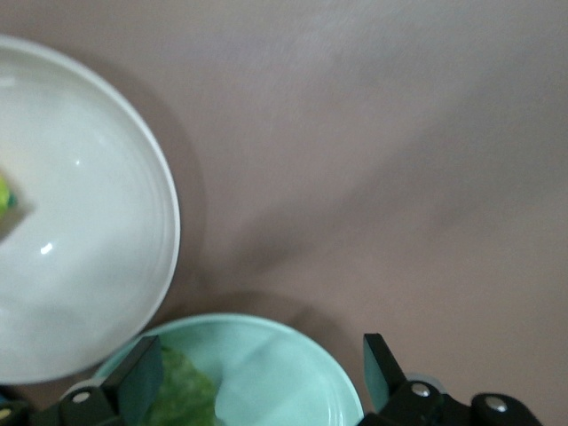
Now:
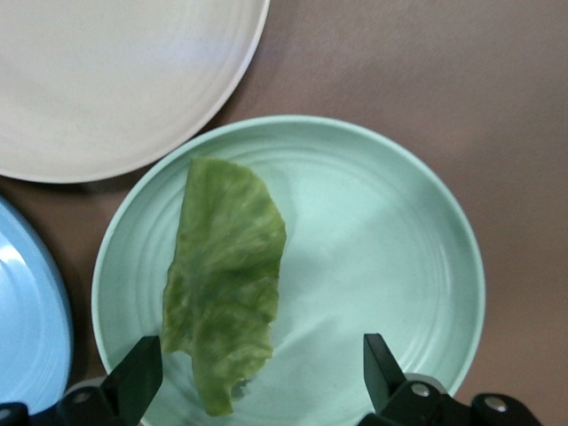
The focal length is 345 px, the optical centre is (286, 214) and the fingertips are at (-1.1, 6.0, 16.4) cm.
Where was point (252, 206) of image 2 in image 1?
[185, 375]
